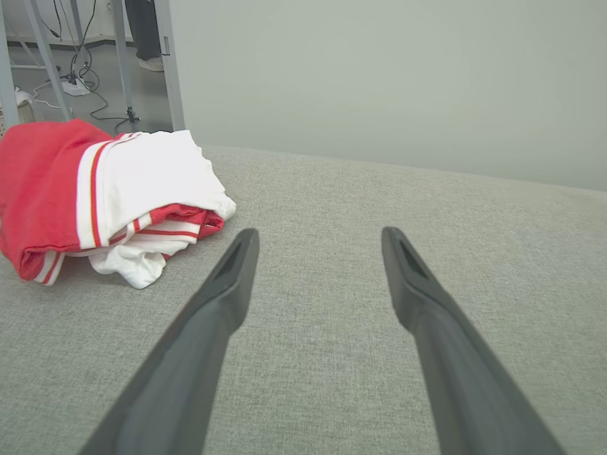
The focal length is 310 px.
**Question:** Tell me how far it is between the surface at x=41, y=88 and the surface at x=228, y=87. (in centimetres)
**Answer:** Roughly 153.2 cm in a straight line.

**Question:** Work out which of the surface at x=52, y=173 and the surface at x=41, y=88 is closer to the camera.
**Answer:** It looks like the surface at x=52, y=173 is nearer.

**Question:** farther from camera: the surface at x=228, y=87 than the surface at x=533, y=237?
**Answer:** Yes.

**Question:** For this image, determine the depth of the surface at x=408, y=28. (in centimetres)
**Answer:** The depth is 48.9 cm.

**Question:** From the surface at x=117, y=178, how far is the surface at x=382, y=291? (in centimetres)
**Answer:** About 20.7 cm.

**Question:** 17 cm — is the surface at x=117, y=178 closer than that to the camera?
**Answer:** No.

